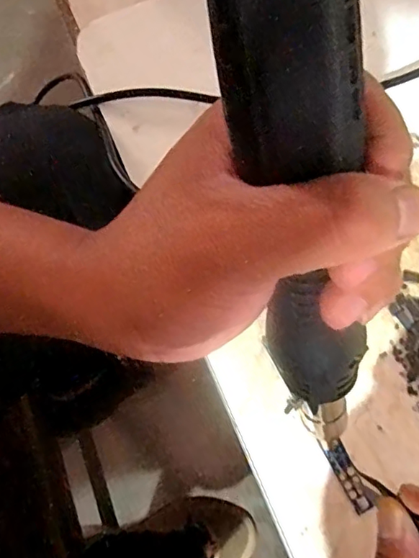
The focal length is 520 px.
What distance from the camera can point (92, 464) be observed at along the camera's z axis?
29.03 inches

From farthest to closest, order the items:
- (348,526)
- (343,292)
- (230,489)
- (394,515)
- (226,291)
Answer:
(230,489)
(348,526)
(394,515)
(343,292)
(226,291)

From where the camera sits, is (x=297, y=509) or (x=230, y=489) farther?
(x=230, y=489)

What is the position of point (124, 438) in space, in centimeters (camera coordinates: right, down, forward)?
(-15.2, 27.4, 94.8)

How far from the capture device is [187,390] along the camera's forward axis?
951mm

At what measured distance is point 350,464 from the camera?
30.4 centimetres

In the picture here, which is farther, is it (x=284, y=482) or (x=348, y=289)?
(x=284, y=482)

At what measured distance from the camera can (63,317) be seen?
0.193m

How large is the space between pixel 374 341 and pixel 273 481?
9.7cm

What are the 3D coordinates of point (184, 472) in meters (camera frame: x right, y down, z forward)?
(-0.047, 0.330, 0.955)

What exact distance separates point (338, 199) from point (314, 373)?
104mm

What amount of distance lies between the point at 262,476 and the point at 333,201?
21.3 cm

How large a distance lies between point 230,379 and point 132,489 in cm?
72.8

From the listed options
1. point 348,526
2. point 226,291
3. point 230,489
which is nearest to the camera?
point 226,291

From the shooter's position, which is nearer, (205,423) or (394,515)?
(394,515)

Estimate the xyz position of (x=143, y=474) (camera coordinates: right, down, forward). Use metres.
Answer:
(-0.119, 0.335, 0.955)

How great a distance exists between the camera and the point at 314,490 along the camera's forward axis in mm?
304

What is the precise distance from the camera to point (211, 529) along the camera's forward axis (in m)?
0.737

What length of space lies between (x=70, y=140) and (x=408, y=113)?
0.775 feet

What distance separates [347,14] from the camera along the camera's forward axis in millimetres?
117

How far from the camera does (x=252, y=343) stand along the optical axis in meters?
0.316

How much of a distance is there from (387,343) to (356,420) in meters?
0.048

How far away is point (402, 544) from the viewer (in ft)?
0.747
